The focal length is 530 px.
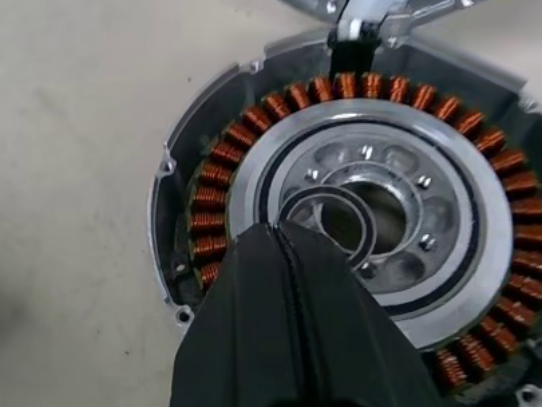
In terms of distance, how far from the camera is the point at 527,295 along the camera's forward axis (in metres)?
0.106

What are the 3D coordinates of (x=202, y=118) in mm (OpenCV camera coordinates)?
(-16, -19, 119)

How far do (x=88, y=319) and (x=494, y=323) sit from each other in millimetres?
88

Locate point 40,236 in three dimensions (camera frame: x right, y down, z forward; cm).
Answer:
(-6.1, 0.9, 13.3)

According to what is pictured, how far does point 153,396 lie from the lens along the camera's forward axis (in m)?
0.117

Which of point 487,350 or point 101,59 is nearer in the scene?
point 487,350

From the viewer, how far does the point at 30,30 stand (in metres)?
0.165

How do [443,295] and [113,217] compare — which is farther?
[113,217]

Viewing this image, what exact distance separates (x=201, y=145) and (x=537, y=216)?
72 millimetres

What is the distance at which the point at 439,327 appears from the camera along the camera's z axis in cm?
10.2

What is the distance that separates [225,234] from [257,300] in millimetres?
39

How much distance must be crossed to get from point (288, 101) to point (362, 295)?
0.064m

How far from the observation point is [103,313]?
0.410 feet

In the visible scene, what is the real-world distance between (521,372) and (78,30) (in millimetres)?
152

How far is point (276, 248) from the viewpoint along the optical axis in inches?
3.32

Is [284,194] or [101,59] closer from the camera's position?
[284,194]

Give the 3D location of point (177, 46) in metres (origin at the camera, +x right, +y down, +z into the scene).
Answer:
(-0.029, -0.049, 0.160)

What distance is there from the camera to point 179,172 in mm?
112

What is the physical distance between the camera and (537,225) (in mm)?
113

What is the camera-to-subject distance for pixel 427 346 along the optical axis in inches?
4.01

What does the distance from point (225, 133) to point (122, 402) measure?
0.213ft
